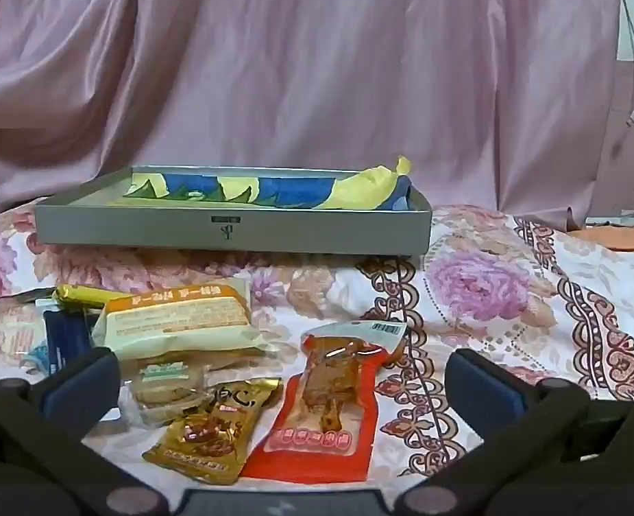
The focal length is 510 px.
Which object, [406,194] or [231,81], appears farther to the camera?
[231,81]

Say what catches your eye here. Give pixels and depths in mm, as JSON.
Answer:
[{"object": "gold packet", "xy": [210, 433], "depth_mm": 310}, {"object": "red packet", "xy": [321, 418], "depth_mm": 315}]

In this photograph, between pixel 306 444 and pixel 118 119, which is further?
pixel 118 119

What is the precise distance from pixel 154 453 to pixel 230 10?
0.66m

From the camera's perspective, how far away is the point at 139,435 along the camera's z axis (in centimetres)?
31.0

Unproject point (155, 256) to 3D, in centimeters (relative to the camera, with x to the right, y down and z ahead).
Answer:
(-14.8, -0.1, 45.1)

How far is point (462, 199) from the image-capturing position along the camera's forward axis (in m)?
0.80

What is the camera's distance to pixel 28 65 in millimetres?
527

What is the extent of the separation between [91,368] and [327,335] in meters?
0.29

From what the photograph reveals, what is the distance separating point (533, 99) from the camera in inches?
27.91

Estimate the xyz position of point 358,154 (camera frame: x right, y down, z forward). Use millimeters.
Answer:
(63, -157, 760)

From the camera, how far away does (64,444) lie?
6.4 centimetres

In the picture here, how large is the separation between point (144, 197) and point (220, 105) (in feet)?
0.69

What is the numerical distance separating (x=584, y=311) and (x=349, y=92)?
1.529 feet

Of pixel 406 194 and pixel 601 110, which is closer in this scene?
pixel 406 194

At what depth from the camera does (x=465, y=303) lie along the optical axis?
41.0 centimetres

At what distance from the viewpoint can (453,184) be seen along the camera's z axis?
802mm

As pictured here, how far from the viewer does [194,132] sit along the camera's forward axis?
0.74m
